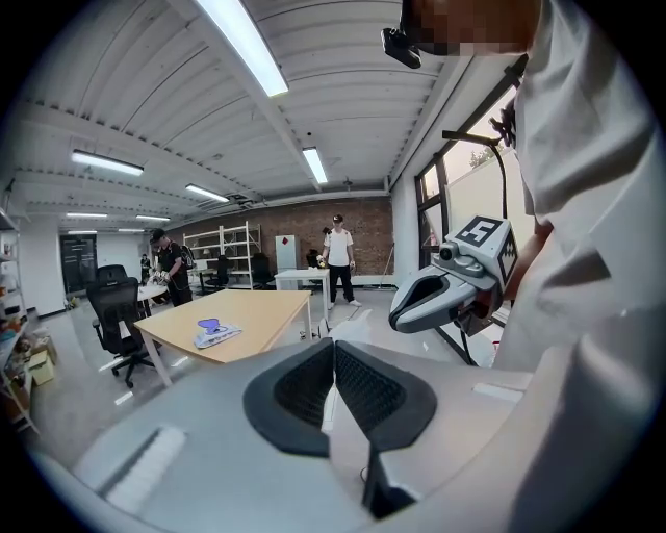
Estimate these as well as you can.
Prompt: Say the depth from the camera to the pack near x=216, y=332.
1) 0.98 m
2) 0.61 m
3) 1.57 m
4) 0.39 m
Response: 2)

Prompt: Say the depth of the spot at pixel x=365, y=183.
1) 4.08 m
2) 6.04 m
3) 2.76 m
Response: 1)

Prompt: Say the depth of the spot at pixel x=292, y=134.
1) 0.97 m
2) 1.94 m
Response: 2)

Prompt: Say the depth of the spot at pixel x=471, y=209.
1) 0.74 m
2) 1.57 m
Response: 2)

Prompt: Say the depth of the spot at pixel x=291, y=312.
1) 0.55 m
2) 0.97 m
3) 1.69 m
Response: 2)

